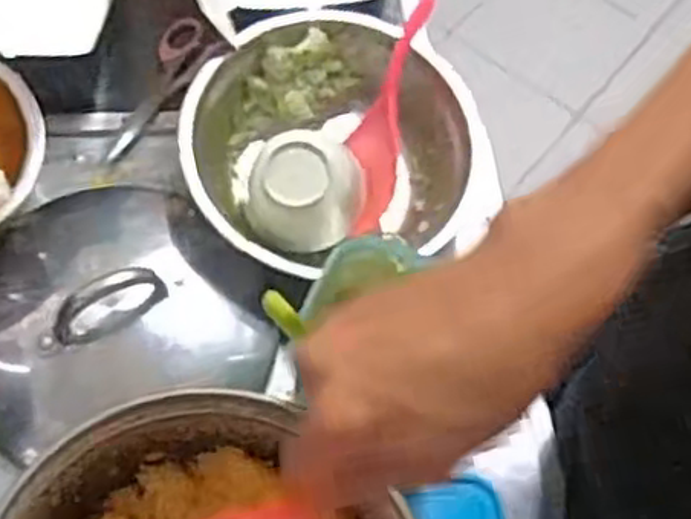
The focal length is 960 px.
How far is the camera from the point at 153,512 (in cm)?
60.6

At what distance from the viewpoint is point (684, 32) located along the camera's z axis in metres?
1.976

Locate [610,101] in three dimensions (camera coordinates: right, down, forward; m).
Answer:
(0.498, -0.296, 1.845)

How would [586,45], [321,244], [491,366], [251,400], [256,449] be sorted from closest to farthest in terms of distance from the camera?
[491,366], [251,400], [256,449], [321,244], [586,45]

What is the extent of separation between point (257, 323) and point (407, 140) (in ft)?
0.600

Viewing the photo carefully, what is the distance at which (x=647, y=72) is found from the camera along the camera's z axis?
1.890 metres

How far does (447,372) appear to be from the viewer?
0.341 meters

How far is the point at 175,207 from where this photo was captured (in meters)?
0.741

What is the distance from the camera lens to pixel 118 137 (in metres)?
0.745

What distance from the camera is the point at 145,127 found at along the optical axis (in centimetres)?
74.7

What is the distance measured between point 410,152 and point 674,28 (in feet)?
4.725

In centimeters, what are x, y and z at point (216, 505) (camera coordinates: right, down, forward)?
(-8.4, 16.0, 62.0)

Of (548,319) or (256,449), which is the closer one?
(548,319)

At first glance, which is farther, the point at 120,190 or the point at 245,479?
the point at 120,190

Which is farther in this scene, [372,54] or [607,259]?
[372,54]

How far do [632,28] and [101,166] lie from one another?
1501 mm

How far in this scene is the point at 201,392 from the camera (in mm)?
529

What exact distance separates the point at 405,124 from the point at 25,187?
0.286m

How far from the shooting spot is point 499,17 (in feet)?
6.434

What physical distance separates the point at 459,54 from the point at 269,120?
1.225 meters

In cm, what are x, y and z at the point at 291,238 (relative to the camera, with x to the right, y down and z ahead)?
(-4.0, -1.6, 70.7)

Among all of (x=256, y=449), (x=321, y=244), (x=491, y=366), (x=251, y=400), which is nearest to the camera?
(x=491, y=366)

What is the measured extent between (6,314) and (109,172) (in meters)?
0.131
